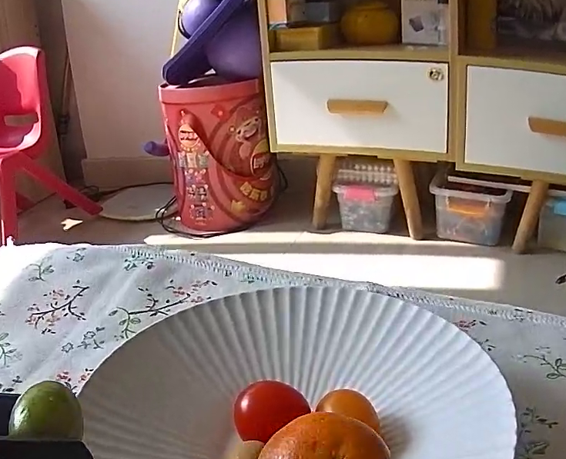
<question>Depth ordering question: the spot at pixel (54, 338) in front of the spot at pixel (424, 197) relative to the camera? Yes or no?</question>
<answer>Yes</answer>
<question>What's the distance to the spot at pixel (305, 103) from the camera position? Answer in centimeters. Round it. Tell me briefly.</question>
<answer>The camera sees the spot at pixel (305, 103) at a depth of 116cm.</answer>
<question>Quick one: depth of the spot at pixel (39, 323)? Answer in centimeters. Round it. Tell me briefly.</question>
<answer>In camera coordinates, the spot at pixel (39, 323) has a depth of 41cm.</answer>
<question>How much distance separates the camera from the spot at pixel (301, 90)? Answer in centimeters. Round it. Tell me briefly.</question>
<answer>The range from the camera to the spot at pixel (301, 90) is 115cm.</answer>
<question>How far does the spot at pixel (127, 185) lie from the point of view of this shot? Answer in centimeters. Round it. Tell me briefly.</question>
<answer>The camera is separated from the spot at pixel (127, 185) by 172cm.</answer>
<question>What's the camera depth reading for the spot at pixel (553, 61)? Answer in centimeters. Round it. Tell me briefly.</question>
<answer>From the lens, the spot at pixel (553, 61) is about 97cm away.</answer>
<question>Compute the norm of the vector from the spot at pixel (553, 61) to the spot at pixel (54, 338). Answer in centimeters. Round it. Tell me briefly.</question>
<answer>Between the spot at pixel (553, 61) and the spot at pixel (54, 338), the distance is 97cm.</answer>
